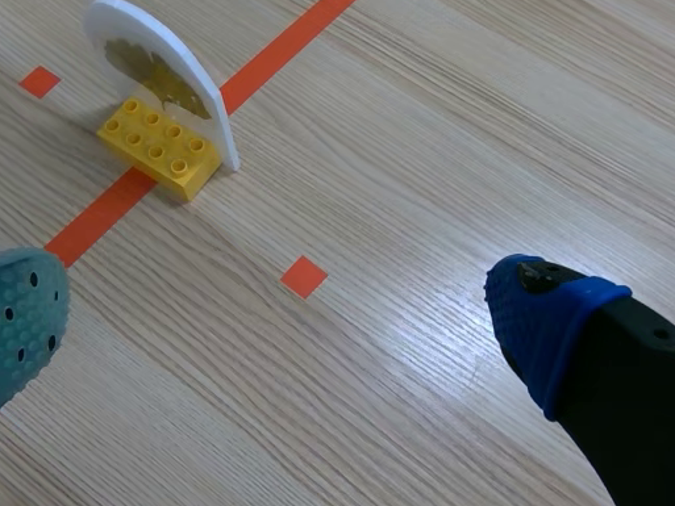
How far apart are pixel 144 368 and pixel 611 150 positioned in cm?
33.4

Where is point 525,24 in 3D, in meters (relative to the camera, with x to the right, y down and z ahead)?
(0.145, -0.177, 0.400)

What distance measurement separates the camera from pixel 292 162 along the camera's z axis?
0.329 metres

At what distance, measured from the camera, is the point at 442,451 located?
0.884 ft

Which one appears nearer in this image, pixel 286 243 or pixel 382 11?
pixel 286 243

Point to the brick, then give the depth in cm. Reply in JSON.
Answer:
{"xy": [161, 146], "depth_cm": 29.6}

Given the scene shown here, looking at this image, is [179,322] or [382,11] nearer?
[179,322]

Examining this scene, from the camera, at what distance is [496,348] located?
295 millimetres

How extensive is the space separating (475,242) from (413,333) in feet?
0.237

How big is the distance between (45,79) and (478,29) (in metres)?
0.310

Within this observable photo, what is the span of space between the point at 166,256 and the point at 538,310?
0.241 metres

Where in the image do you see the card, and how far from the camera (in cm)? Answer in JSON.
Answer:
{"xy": [161, 58], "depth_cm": 24.7}

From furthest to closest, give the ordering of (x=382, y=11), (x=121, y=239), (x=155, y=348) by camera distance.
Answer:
(x=382, y=11) > (x=121, y=239) > (x=155, y=348)

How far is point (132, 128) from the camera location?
0.301 meters

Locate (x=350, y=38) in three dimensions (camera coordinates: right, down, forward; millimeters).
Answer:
(9, -156, 375)

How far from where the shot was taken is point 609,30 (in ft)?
1.336

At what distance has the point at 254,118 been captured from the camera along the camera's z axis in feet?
1.111

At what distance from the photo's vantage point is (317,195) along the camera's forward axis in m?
0.322

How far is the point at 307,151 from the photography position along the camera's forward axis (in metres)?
0.333
